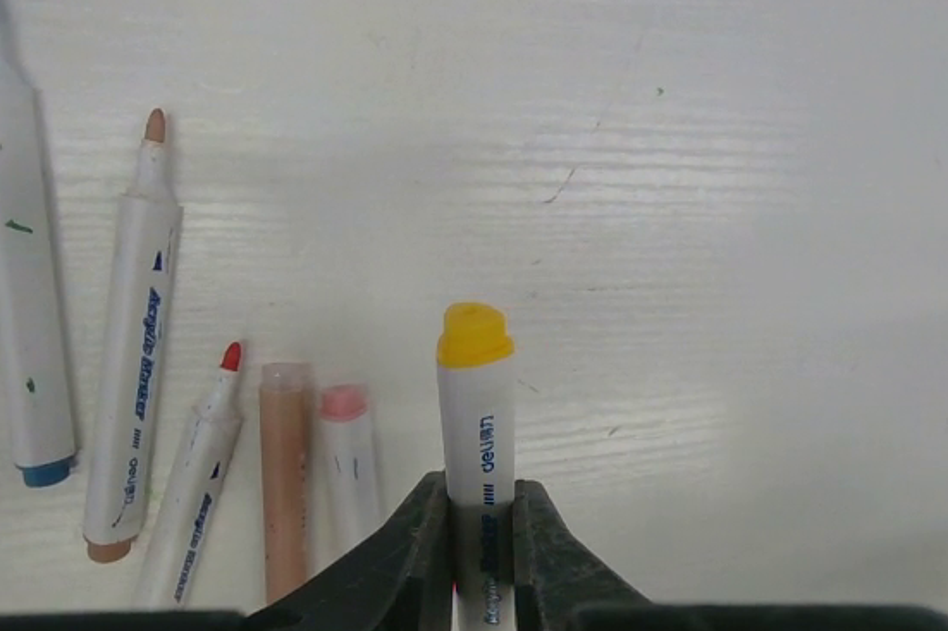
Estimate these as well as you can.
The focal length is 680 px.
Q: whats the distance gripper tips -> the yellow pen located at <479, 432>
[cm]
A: I estimate 3.4 cm.
